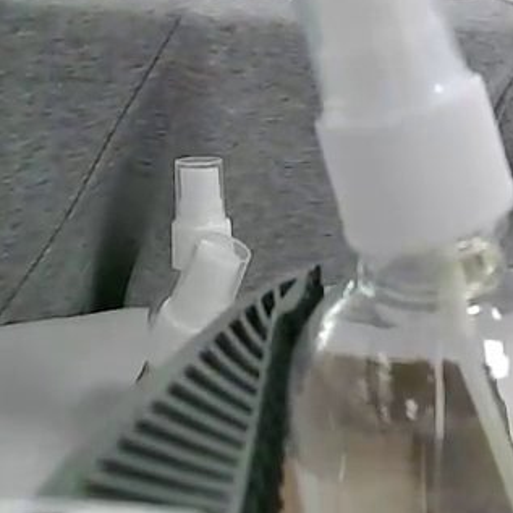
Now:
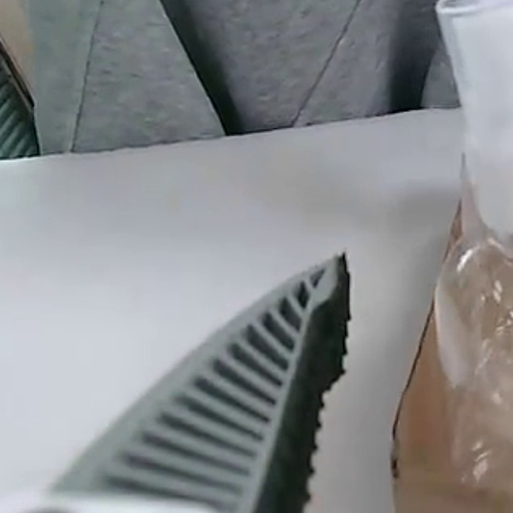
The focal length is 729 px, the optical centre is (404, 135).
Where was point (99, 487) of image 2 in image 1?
on the gripper
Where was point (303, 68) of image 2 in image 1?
[9, 273]
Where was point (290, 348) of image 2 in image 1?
on the gripper
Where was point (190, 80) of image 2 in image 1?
out of view
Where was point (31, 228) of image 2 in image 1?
out of view
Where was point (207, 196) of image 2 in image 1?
out of view
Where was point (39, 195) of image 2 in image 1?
out of view
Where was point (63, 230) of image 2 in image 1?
out of view
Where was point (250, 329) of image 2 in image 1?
on the gripper
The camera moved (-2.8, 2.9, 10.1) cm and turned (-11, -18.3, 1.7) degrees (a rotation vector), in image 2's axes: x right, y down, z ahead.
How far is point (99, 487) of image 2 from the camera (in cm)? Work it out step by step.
Same point in image 1: it moves with the camera, so can't triangulate
Depth by eye ≈ 7.5 cm
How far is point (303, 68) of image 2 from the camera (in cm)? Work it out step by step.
Same point in image 1: (9, 273)
Lens distortion: small
Corrected for the turn = (9, 273) rotated by (11, 18.3, -1.7) degrees = (280, 130)
Shift in y = 130 - 68 = 62 px
Pixels from centre = 130 - 135 = -5 px
Depth = (focal length · move down - pixels from centre · move ahead) / shift = (729 · 2.9 - (-5) · 10.1) / 62 = (2114.1 - (-50.5)) / 62 = 2164.6 / 62 = 34.9 cm
